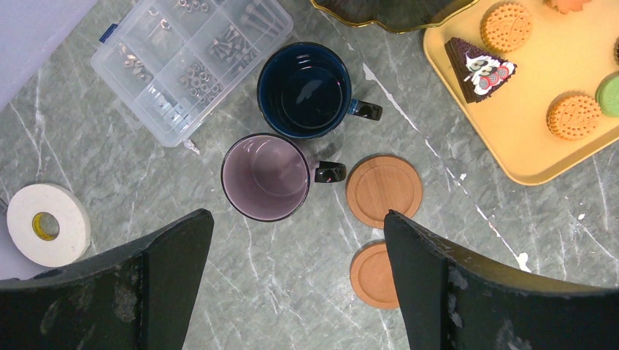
- Seen through the back of a slide of this image, which side holds the yellow tray seen at (563, 60), left or right?
- left
- Which image half, left or right, should the arm drop a lid in so it is on the other side from the part of the yellow tray seen at (563, 60)?
- left
